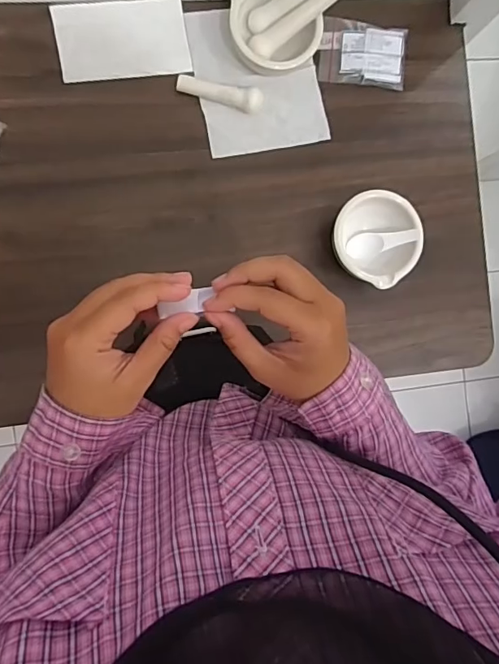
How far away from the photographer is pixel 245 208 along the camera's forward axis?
557mm

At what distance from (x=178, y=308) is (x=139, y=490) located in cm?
11.3

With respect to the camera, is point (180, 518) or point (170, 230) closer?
point (180, 518)

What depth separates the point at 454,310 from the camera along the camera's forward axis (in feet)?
1.917

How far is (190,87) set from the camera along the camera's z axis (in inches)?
21.10

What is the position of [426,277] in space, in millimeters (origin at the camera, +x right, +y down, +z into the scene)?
(208, -65, 578)

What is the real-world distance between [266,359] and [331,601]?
5.09 inches

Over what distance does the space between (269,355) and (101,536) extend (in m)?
0.135

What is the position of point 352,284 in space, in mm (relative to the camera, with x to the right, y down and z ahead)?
(121, -56, 580)

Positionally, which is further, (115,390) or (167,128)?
(167,128)

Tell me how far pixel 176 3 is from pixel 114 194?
0.227 metres

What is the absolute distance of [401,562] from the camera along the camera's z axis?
23.5 centimetres

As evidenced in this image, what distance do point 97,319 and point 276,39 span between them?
42.7 cm

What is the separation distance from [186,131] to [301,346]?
370mm

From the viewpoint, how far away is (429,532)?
0.254m

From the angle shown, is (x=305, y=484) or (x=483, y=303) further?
(x=483, y=303)

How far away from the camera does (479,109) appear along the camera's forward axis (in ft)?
4.722

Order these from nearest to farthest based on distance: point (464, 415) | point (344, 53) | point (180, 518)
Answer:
1. point (180, 518)
2. point (344, 53)
3. point (464, 415)

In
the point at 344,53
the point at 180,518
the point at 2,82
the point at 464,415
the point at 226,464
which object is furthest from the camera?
the point at 464,415

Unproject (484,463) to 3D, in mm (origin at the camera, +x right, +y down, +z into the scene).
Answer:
(648, 364, 1354)

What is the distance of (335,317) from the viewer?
28.7 centimetres

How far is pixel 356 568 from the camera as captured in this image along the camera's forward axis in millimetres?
236

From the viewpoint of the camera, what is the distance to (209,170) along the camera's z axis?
1.825ft
